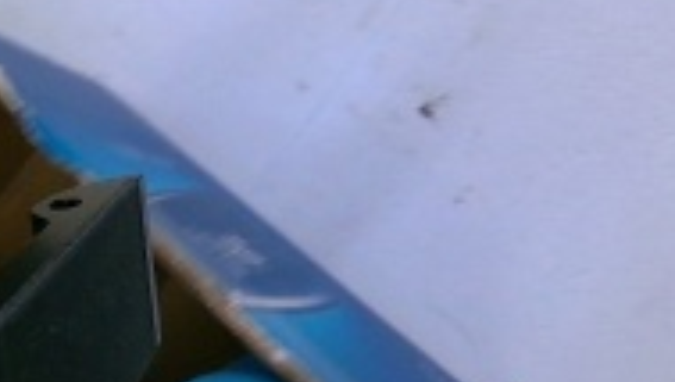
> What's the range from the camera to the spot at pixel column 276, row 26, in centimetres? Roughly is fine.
36 cm
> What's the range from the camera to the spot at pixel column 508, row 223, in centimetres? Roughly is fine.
34 cm
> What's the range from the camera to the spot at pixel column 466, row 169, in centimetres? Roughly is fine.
35 cm
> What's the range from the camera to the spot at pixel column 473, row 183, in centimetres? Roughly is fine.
35 cm
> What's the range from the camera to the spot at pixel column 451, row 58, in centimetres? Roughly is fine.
35 cm
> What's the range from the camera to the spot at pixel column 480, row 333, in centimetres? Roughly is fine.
34 cm
